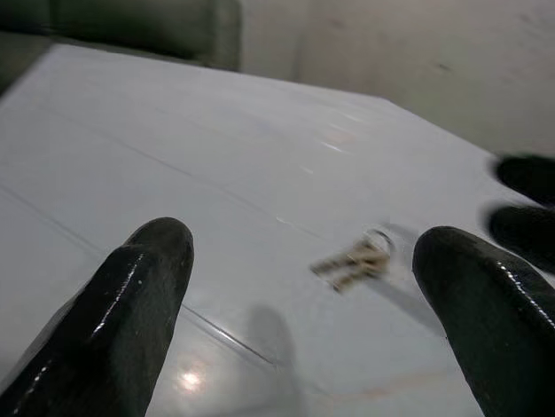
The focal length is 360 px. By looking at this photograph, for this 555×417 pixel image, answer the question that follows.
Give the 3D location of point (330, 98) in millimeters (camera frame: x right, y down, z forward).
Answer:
(113, -234, 770)

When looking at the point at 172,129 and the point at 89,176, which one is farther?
the point at 172,129

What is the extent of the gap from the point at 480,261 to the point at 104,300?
7.4cm

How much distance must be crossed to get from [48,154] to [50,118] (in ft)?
0.283

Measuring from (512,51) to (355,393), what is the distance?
1.025 m

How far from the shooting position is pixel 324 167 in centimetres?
38.1

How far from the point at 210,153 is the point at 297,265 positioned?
170mm

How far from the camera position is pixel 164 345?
8.0cm

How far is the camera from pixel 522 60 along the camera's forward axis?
0.863 m

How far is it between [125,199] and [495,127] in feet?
3.160

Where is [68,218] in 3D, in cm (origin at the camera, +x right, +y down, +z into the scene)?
(-11.8, 0.6, 20.4)

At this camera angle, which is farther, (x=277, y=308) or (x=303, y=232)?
(x=303, y=232)

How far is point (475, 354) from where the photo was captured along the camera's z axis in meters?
0.074

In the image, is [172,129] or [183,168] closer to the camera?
[183,168]

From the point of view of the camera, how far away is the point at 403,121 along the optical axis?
741mm

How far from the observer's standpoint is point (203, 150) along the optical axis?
34.5cm

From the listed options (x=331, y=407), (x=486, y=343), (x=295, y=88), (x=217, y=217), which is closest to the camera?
(x=486, y=343)

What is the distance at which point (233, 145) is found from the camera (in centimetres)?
37.8

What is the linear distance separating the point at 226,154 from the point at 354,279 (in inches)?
7.43

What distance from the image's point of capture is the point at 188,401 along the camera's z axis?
0.420 ft

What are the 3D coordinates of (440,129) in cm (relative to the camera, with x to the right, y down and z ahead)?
(34.4, -16.6, 75.7)

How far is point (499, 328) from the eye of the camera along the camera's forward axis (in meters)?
0.067

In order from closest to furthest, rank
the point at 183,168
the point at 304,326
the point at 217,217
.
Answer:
the point at 304,326, the point at 217,217, the point at 183,168
